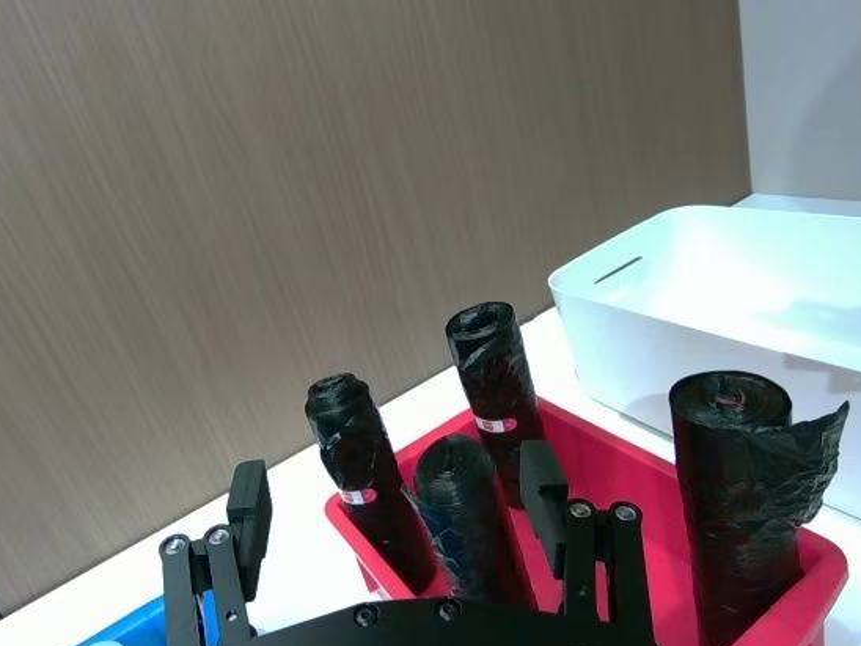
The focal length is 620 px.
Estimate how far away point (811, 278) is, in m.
0.520
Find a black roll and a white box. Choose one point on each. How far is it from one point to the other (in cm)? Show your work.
Black roll: pixel (357, 456), depth ≈ 36.4 cm
White box: pixel (703, 288), depth ≈ 60.3 cm
Difference across the image ≈ 34.6 cm
Depth difference = 60.3 - 36.4 = 23.9 cm
Total distance = √(difference across the image² + depth difference²) = √(34.6² + 23.9²) = 42.1 cm
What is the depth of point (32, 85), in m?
0.453
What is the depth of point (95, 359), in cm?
50.6
